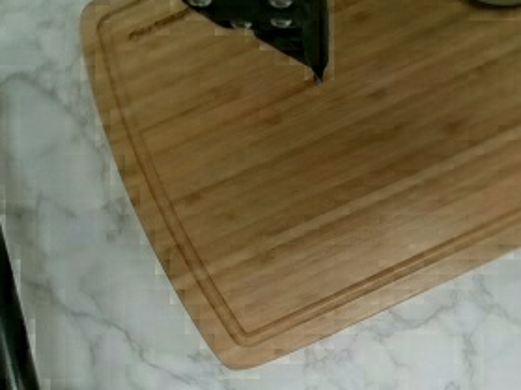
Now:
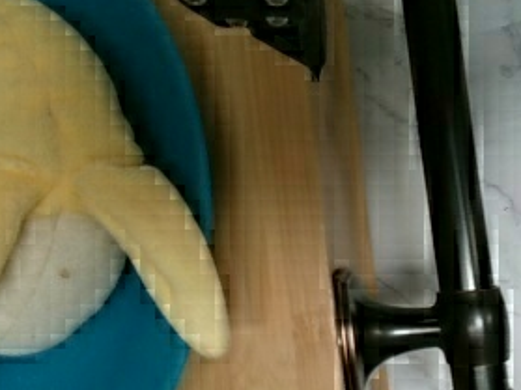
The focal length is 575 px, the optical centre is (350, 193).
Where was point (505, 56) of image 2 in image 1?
[108, 225]
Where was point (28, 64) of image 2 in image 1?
out of view
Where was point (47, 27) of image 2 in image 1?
out of view
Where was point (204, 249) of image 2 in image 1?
out of view
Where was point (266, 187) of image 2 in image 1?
out of view
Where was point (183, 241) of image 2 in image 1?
out of view
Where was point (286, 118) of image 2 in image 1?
out of view
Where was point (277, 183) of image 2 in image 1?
out of view
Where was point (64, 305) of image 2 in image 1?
out of view
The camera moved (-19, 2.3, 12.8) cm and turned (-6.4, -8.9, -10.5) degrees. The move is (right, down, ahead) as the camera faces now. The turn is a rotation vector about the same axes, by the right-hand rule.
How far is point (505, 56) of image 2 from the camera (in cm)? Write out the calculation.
In image 1: (108, 225)
Lens distortion: small
With the camera's turn undone = (108, 225) rotated by (6.4, 8.9, 10.5) degrees = (210, 126)
Parallax in x = 210 − 505 = -295 px
Pixels from centre = 210 − 350 = -140 px
Depth = (focal length × move right − pixels from centre × move ahead) ÷ parallax = (575 × (-19) − (-140) × 12.8) ÷ (-295) = (-10925 − (-1792)) ÷ (-295) = -9133 ÷ (-295) = 31.0 cm
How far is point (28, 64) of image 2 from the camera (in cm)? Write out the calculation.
In image 1: out of view, so can't triangulate
Depth ≈ 15.9 cm
